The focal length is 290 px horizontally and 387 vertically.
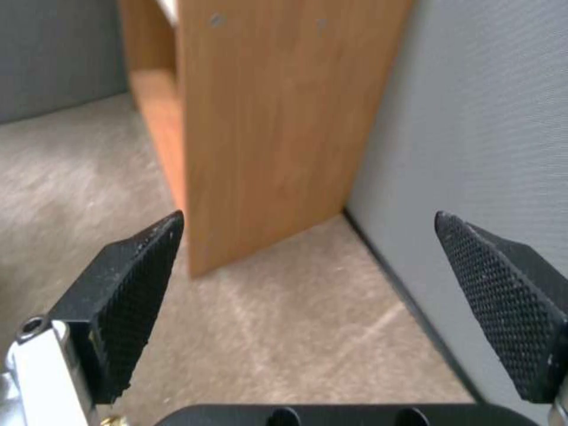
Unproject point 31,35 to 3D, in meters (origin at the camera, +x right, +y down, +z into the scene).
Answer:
(-0.447, -0.235, 0.507)

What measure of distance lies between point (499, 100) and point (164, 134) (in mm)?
552

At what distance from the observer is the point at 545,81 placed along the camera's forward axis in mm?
326

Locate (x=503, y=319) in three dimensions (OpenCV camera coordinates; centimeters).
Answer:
(6.6, 2.4, 8.6)

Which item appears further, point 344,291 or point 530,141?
point 344,291

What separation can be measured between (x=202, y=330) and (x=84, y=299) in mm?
362

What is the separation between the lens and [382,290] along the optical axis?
52.4 cm

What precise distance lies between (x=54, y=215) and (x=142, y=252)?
50.1 centimetres

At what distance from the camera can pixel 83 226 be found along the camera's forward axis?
1.536 feet

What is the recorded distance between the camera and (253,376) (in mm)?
395

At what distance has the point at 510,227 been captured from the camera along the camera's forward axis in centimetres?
39.3

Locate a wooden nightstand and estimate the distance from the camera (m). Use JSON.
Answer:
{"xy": [265, 118], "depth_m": 0.365}

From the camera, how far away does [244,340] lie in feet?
1.38

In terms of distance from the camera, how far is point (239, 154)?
373mm

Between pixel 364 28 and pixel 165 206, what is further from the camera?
pixel 165 206

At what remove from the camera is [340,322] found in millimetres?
471

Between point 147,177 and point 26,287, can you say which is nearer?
point 26,287

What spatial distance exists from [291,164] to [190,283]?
210mm
